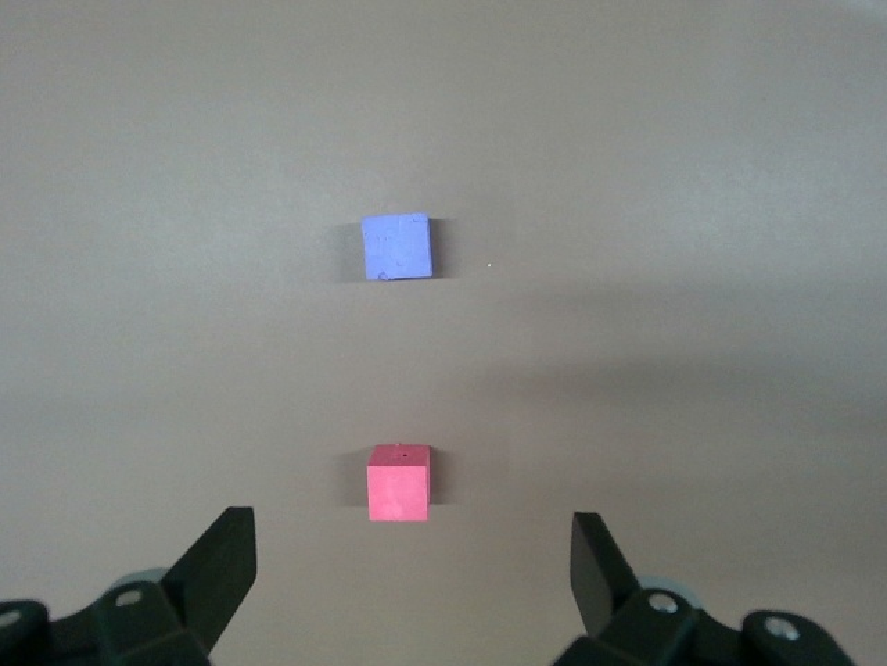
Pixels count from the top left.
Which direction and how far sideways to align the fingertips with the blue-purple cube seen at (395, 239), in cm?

left by 3.9

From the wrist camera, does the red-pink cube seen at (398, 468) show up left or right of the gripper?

left

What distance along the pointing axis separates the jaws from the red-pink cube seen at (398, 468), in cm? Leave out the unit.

36.8

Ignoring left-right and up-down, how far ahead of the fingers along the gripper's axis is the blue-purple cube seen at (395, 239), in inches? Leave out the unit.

13.8

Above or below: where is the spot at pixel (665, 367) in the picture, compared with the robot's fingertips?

above

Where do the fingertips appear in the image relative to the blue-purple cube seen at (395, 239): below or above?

below

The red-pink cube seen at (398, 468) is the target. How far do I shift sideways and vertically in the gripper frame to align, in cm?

left by 4.0, down by 10.0

